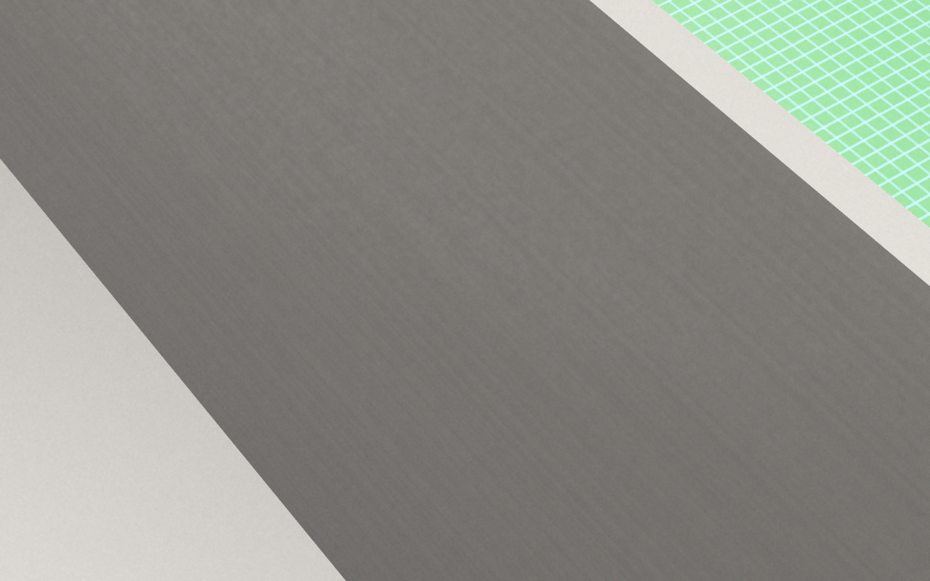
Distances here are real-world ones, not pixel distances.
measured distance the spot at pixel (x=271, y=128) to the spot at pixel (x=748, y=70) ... 1159 mm
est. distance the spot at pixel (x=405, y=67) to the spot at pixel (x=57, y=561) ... 199 mm
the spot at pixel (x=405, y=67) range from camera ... 325 mm
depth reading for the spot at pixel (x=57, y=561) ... 481 mm
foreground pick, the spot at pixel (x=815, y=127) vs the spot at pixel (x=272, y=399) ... the spot at pixel (x=272, y=399)
